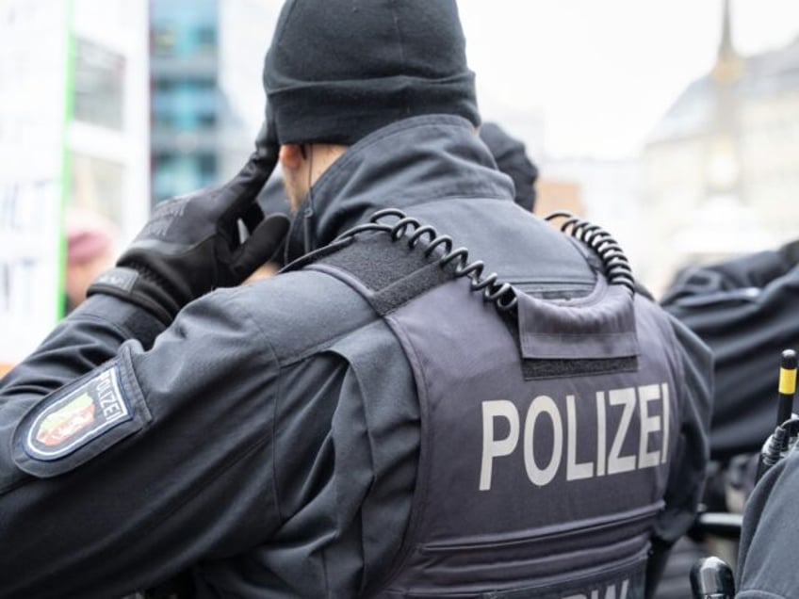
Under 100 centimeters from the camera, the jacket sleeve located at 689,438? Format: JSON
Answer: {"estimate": false}
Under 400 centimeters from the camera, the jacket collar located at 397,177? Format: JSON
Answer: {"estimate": true}
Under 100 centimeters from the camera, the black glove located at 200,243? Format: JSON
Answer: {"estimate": false}
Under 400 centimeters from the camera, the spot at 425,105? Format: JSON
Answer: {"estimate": true}
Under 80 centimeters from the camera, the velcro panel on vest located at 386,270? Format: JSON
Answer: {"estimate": false}
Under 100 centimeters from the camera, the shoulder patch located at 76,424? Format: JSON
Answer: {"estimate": false}
